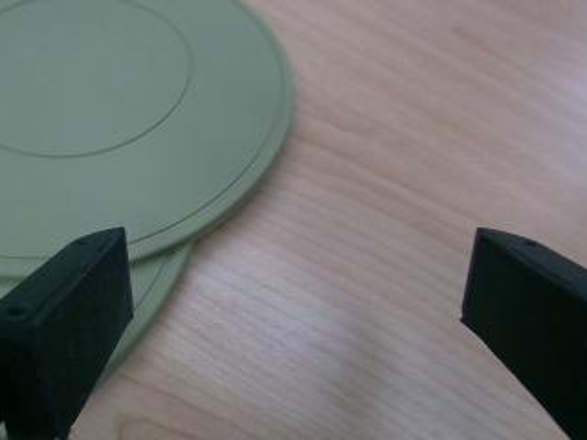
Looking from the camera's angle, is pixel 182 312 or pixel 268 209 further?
pixel 268 209

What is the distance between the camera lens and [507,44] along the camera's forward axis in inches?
8.13

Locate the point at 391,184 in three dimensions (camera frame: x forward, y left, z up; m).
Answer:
(0.157, -0.037, 0.014)

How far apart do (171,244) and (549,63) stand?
0.664 ft

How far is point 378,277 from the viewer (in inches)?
5.49

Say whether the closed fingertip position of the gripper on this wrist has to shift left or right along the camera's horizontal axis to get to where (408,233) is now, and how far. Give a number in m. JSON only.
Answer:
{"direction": "right", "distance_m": 0.041}

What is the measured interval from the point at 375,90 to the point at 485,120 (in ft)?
0.163

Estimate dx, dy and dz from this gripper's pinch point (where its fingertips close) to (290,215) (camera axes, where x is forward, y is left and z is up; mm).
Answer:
(31, 1, 8)

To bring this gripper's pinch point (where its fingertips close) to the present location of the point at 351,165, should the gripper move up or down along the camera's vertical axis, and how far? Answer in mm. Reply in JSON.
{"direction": "up", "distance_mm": 28}

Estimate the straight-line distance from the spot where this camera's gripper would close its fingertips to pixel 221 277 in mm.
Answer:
32

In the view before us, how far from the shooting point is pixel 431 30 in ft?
0.664

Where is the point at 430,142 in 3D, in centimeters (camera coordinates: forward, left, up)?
(17.0, -5.6, 3.2)

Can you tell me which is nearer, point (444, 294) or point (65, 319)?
point (65, 319)

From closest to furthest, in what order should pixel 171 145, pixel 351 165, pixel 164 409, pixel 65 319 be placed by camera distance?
pixel 65 319 < pixel 164 409 < pixel 171 145 < pixel 351 165

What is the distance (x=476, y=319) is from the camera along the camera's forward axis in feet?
0.304

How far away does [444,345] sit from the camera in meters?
0.133

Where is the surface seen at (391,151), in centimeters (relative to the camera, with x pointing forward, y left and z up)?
(16.4, -3.9, 2.8)

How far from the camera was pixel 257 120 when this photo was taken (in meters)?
0.147

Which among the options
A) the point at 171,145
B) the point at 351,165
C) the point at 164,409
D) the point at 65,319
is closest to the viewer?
the point at 65,319

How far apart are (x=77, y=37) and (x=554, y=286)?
0.169 m

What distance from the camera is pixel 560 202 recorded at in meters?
0.167

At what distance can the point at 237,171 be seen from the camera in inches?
5.37

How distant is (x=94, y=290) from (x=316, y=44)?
0.507 feet

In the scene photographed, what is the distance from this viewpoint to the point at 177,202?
12.7cm

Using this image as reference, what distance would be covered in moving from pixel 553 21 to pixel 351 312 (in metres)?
0.201

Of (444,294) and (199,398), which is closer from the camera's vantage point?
(199,398)

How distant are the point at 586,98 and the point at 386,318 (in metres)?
0.154
